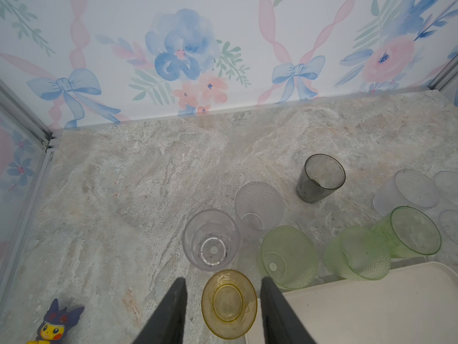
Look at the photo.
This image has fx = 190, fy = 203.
Compared with the fingertips, the tray at pixel 401,312 sits off to the side by 11.4 inches right.
To be level with the tray at pixel 401,312, the gripper must still advance 4.8 inches.
As shown by the wrist cam, the gripper reaches the tray at pixel 401,312 in aim by moving down.
